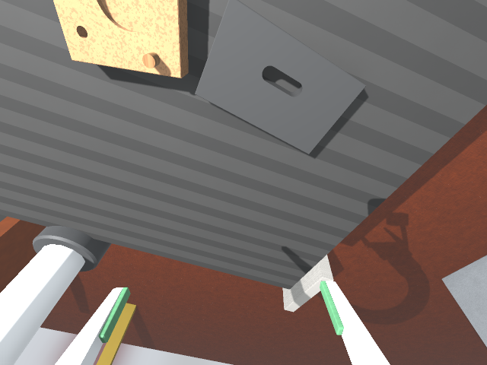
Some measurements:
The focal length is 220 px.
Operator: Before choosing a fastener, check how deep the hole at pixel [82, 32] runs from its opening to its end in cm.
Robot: 0.8
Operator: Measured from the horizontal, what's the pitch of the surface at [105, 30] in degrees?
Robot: 0
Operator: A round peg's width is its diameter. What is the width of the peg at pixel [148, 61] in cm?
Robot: 0.8
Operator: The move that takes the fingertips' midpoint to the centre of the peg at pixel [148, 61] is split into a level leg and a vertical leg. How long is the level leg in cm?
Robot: 10.4
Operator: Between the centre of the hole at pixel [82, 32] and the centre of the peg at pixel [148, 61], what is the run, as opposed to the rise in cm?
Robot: 4.8
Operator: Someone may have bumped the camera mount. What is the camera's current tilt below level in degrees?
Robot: 52
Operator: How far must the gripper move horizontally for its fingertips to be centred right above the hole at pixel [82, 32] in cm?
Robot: 14.6
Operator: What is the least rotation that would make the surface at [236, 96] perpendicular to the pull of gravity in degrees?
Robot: 0
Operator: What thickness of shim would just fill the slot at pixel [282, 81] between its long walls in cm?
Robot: 1.1
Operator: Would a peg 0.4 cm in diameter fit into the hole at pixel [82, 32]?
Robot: yes
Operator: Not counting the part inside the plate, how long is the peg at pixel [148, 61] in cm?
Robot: 0.9
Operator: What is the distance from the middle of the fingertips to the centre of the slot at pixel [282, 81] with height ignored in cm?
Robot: 7.5
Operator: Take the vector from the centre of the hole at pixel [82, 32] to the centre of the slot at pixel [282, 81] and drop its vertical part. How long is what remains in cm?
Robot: 13.9
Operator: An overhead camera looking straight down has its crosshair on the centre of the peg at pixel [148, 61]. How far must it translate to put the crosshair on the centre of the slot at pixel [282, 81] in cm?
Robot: 9.2
